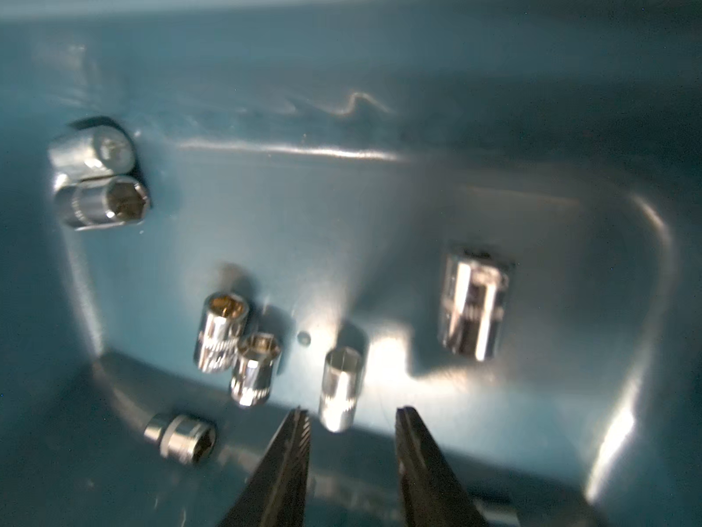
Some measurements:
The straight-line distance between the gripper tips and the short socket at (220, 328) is 2 inches.
